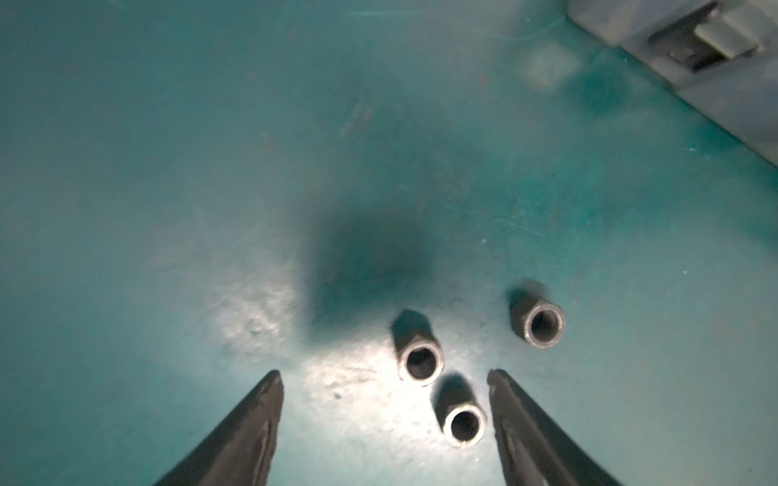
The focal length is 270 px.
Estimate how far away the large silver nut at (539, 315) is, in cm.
12.0
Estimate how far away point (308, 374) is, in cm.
12.8
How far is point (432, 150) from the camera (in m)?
0.127
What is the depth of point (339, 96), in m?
0.121
